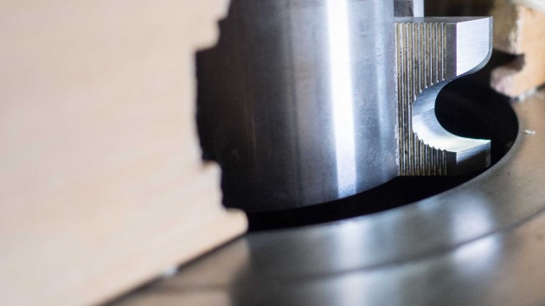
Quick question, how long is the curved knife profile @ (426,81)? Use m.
I'd guess 0.052 meters.
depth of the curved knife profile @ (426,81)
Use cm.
That's 42.7 centimeters.
